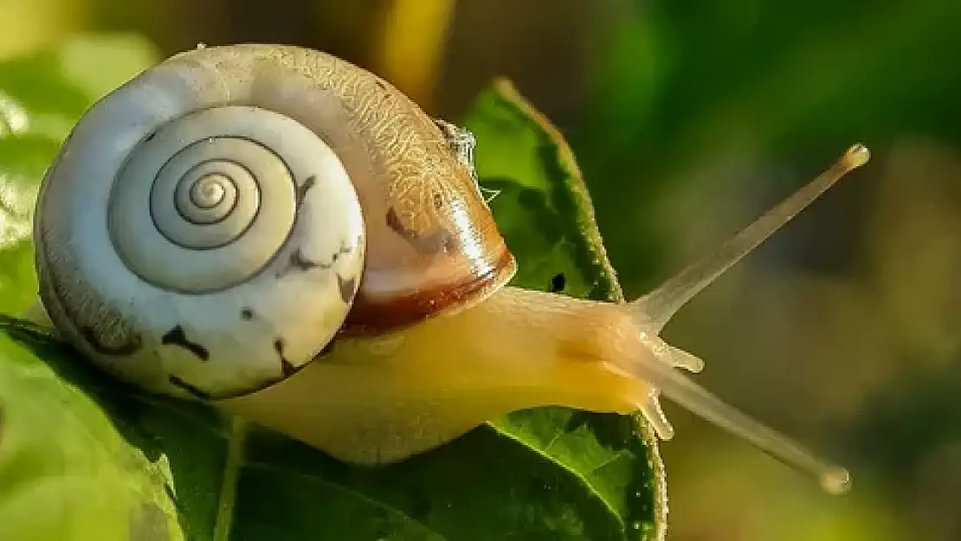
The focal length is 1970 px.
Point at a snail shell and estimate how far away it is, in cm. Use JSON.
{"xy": [254, 218], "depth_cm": 6.2}
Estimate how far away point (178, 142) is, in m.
0.062
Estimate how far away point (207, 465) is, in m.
0.061
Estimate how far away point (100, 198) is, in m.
0.061
